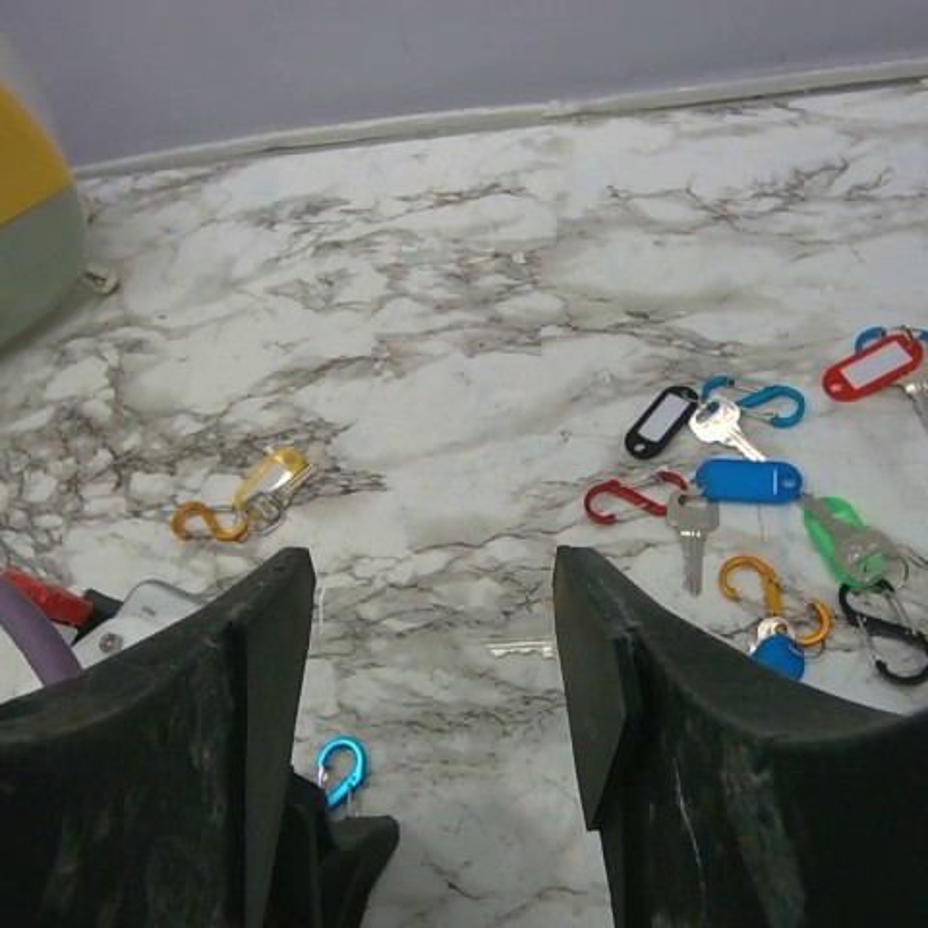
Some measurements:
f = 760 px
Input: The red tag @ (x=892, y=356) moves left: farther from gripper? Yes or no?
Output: no
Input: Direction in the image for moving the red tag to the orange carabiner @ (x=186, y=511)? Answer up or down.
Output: down
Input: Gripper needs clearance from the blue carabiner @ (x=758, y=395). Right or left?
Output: left
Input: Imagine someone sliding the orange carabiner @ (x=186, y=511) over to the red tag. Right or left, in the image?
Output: right
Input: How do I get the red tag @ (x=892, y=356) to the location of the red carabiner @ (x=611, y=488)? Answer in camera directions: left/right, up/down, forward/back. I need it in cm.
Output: left 13.9; down 6.6; forward 0.8
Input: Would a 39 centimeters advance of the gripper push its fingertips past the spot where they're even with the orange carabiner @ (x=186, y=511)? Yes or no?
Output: yes
